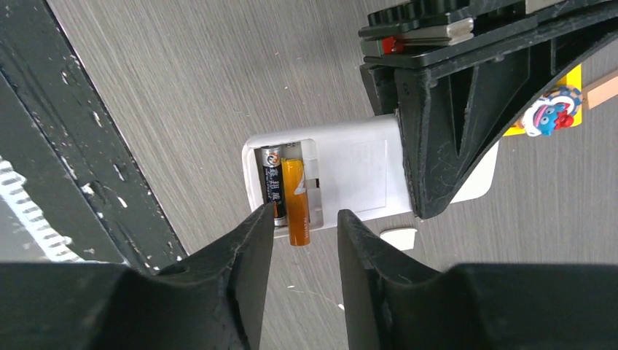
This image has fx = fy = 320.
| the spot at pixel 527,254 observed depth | 48.7 centimeters. |
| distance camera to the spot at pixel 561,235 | 48.8 centimeters. |
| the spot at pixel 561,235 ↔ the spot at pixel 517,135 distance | 20.4 centimeters. |
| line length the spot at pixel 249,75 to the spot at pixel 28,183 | 24.4 centimeters. |
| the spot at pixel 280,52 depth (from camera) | 31.9 centimeters. |
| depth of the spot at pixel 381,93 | 16.3 centimeters. |
